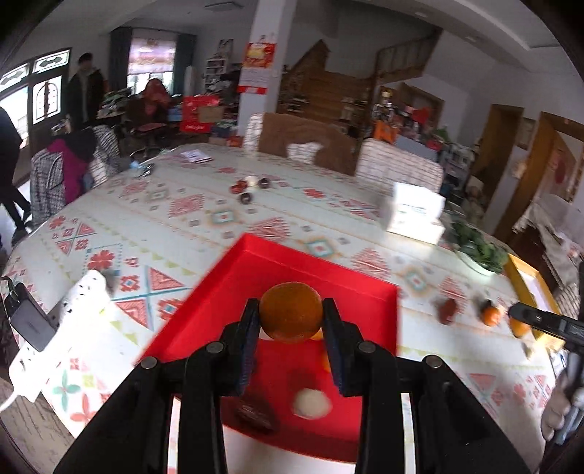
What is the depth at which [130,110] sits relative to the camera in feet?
7.054

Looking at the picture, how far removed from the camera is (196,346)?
205 mm

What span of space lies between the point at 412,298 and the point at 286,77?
3.621 m

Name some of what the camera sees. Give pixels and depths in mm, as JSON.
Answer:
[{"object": "round orange", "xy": [291, 312], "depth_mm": 101}, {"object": "red rectangular tray", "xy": [277, 263], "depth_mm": 325}]

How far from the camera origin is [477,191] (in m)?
2.591

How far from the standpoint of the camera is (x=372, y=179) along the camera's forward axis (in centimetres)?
89.6

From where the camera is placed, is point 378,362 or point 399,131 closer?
point 378,362

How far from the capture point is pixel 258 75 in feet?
6.418

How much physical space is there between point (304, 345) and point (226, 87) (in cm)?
296.6

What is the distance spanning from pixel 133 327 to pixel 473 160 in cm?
446.8

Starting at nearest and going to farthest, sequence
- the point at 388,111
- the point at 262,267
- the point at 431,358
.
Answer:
the point at 431,358
the point at 262,267
the point at 388,111

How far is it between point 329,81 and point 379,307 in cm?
434.1

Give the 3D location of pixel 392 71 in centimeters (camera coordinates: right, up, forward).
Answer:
(203.5, 351.8, 315.8)

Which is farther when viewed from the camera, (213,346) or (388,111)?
(388,111)

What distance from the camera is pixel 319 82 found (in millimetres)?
3274

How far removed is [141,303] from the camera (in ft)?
0.754

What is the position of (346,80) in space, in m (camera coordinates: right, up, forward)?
(1.017, 3.065, 3.234)

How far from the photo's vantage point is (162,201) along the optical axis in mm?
411
